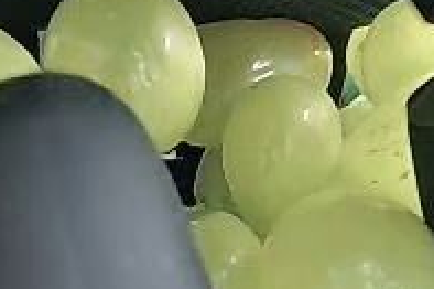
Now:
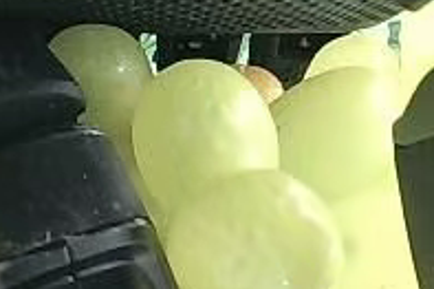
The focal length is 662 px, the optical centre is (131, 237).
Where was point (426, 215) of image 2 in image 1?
on the gripper
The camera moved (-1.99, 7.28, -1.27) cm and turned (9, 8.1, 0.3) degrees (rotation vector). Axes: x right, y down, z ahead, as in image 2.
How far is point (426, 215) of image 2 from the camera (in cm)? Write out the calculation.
Match in image 1: it moves with the camera, so can't triangulate
Estimated depth ≈ 7.5 cm
